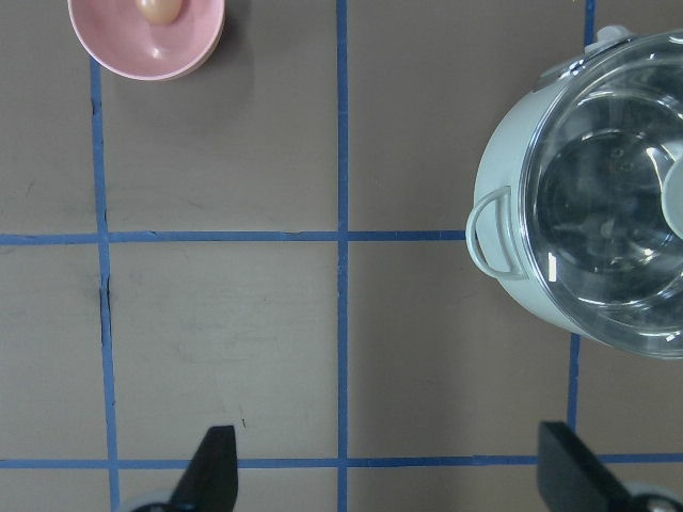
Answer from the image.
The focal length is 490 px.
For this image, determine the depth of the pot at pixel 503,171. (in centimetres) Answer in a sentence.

The camera is 40.4 cm from the pot at pixel 503,171.

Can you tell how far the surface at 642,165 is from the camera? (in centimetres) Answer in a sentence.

The surface at 642,165 sits about 45.6 cm away.

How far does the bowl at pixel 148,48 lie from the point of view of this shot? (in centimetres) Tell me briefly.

About 47.4 cm.

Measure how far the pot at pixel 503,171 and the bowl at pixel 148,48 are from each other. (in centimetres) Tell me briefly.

Looks like 35.1 cm.

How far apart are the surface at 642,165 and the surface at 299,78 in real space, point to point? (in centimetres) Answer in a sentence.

I'd say 33.5 cm.

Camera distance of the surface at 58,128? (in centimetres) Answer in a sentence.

The surface at 58,128 sits about 48.7 cm away.

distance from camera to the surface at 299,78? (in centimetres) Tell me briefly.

48.5 cm or so.

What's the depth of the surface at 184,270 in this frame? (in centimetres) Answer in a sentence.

I'd say 50.0 cm.

